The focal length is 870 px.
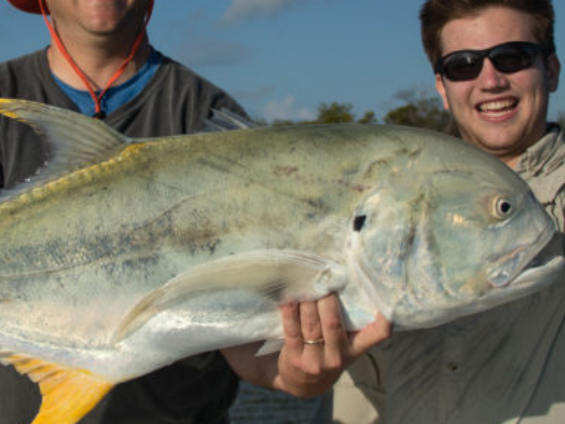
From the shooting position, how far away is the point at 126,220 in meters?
2.68

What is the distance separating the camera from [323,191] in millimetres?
2622

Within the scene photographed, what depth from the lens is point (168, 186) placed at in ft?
8.79

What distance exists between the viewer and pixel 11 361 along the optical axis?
9.20ft

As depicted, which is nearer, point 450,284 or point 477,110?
point 450,284

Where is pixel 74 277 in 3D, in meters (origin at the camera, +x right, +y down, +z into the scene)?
(-0.66, 0.20, 2.73)

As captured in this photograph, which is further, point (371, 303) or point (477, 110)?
point (477, 110)

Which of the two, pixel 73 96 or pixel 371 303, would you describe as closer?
pixel 371 303

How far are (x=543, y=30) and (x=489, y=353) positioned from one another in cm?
114

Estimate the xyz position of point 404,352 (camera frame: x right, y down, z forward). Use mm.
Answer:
(414, 477, 3130)

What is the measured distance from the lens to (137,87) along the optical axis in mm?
3283

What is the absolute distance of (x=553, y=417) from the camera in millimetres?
2781

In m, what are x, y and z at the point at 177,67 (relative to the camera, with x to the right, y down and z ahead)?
(-0.41, -0.56, 3.35)

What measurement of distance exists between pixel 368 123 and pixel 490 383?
0.90 metres

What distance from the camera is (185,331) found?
2.61 m

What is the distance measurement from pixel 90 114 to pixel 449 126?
151 cm

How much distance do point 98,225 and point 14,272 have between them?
0.34 meters

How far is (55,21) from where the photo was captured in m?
3.32

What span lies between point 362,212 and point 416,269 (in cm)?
22

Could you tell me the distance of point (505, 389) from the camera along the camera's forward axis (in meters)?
2.84

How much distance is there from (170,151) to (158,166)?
0.20 feet
